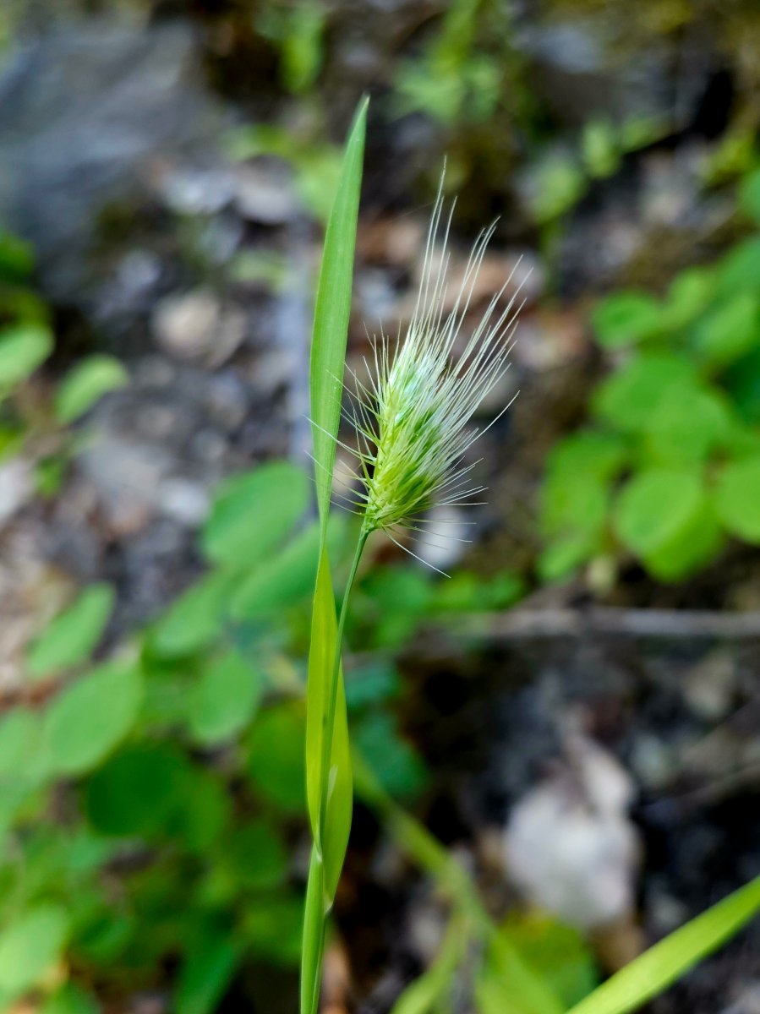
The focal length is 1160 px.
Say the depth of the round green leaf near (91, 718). 23.2 cm.
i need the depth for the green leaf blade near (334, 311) 14.7 cm.
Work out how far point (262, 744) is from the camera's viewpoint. 25.1 cm.
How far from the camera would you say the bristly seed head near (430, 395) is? 15.1 cm.
